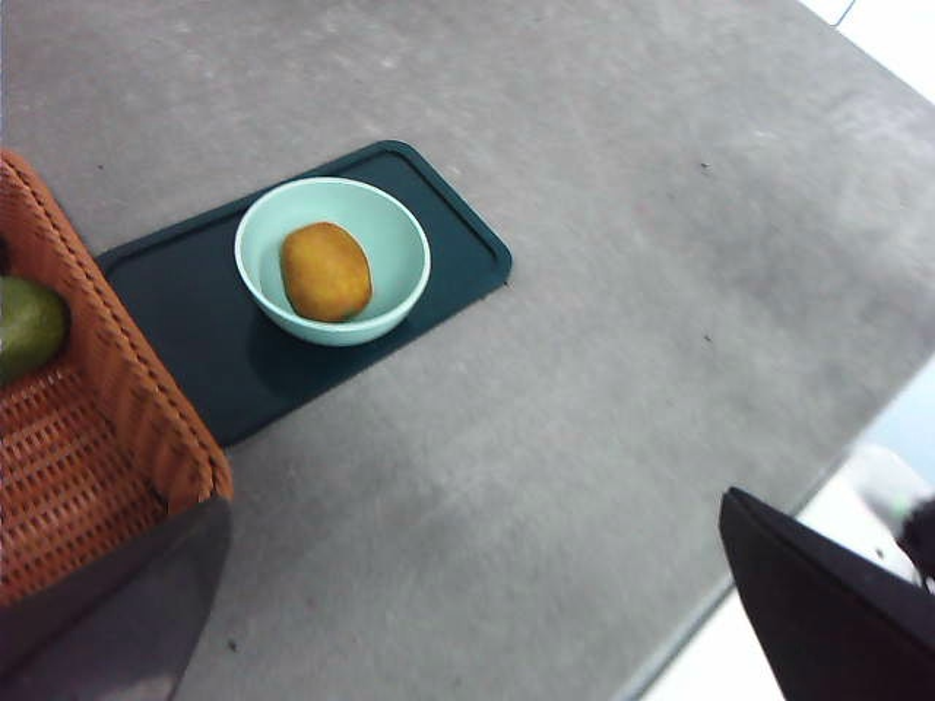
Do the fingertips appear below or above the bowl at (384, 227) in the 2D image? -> below
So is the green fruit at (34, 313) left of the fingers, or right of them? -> left
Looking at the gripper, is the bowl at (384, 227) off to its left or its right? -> left
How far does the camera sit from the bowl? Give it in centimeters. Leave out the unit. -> 46.7
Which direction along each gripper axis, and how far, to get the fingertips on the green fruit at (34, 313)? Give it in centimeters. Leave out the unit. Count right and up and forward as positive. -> (-24.2, -3.6, 24.2)
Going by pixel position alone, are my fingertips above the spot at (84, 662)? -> yes
